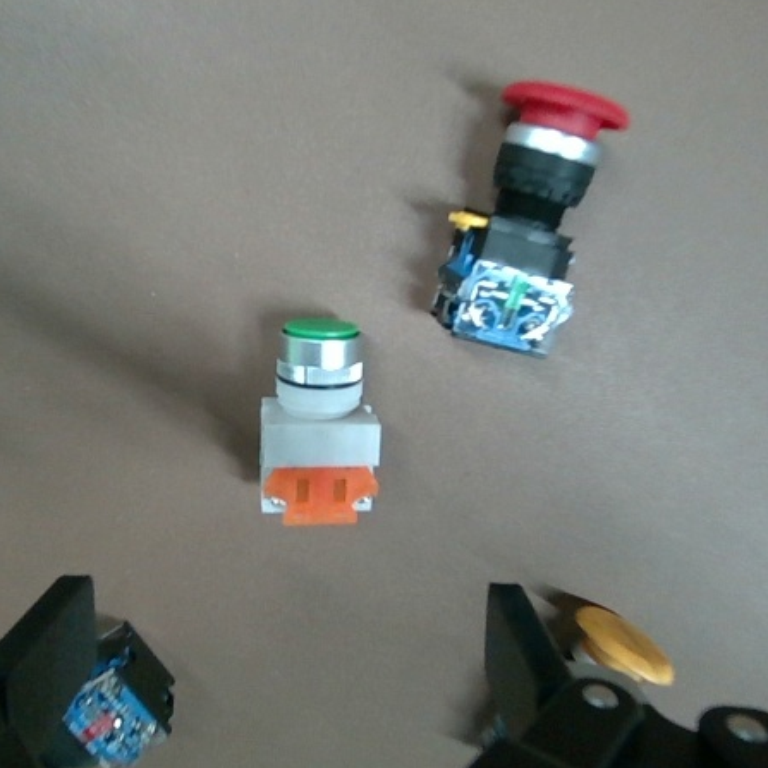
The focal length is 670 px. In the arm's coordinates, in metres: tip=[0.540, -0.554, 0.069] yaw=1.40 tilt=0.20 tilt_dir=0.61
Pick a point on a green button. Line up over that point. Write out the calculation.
Green button: pixel (318, 327)
Spot straight below the gripper: (280, 534)
Gap right in the picture ≈ 0.014 m
Gap up in the picture ≈ 0.063 m
Picture right, in the arm's axes = (cos(yaw), sin(yaw)) = (cos(1.40), sin(1.40)) = (0.170, 0.985)
Picture up, in the arm's axes = (-sin(yaw), cos(yaw)) = (-0.985, 0.170)
Move = gap right × picture right + gap up × picture up = 0.014 × (0.170, 0.985) + 0.063 × (-0.985, 0.170) = (-0.060, 0.025) m
Target = tip + move = (0.540, -0.554) + (-0.060, 0.025) = (0.480, -0.529) m
Distance to move = √((-0.060)² + 0.025²) = 0.065 m
Already lined up (within 0.02 m)? 0.065 ≥ 0.02, so no
